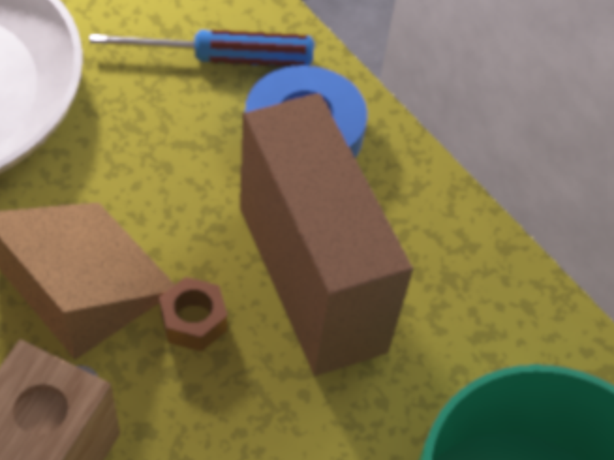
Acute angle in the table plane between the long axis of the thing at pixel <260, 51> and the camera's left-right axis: 1 degree
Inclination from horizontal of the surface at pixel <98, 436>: 90 degrees
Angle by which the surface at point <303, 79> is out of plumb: 90 degrees
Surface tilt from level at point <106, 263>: 36 degrees
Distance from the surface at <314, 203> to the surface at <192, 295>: 9 cm
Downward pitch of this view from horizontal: 55 degrees
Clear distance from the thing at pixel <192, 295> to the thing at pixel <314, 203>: 3 cm
